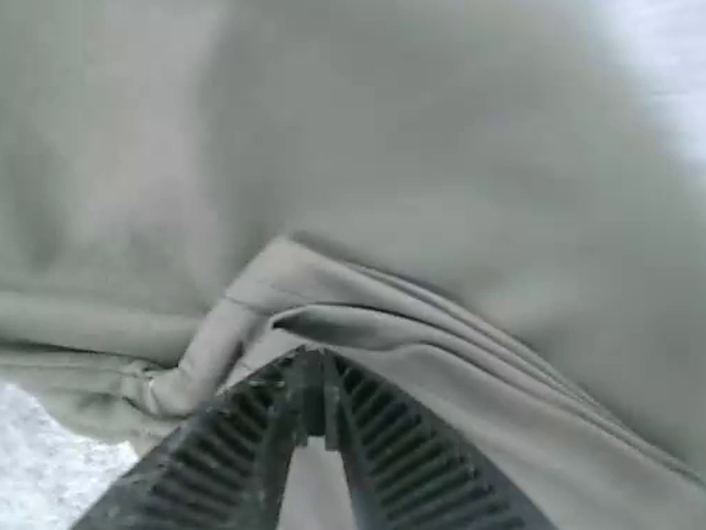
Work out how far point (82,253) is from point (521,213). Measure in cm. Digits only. 10.4
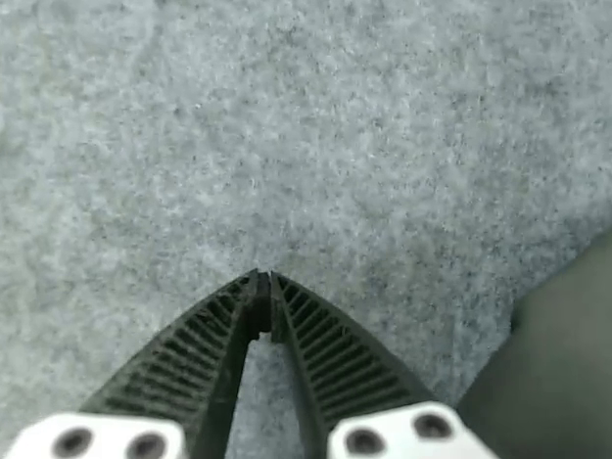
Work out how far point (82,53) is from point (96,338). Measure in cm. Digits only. 8.6
